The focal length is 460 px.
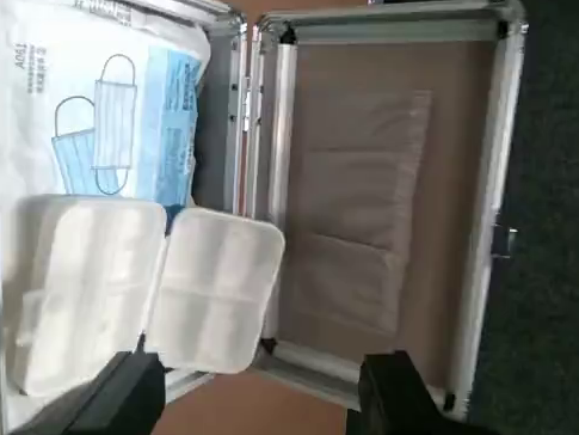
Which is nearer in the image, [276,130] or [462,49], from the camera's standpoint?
[462,49]

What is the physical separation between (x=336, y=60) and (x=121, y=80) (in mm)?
141

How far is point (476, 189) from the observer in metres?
0.26

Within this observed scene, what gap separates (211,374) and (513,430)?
0.61 meters

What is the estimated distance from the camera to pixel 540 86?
65.6 centimetres

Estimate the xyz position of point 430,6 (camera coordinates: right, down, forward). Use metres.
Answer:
(0.077, -0.116, 0.251)

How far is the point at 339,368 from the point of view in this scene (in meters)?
0.33

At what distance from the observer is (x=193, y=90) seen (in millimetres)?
296

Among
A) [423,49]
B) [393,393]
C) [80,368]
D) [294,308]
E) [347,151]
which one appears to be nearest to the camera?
[393,393]

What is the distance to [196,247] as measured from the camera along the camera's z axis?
0.30m

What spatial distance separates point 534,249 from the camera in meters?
0.68

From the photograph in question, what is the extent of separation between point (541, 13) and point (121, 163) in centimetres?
64.3

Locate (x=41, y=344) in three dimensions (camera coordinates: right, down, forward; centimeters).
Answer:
(-12.2, 6.3, 22.7)

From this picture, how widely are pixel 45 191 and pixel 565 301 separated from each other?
69.2 cm

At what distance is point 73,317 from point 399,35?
25.0cm

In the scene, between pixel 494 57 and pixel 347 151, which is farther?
pixel 347 151

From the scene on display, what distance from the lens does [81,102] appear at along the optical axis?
239 millimetres

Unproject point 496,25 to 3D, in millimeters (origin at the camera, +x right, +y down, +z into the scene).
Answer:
(111, -103, 245)

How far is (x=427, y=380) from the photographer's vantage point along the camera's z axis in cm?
30.1

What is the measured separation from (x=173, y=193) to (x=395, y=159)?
14.4cm

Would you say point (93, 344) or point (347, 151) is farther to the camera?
point (347, 151)

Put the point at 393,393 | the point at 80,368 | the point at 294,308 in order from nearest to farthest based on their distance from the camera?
the point at 393,393 → the point at 80,368 → the point at 294,308

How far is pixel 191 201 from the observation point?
1.081 ft
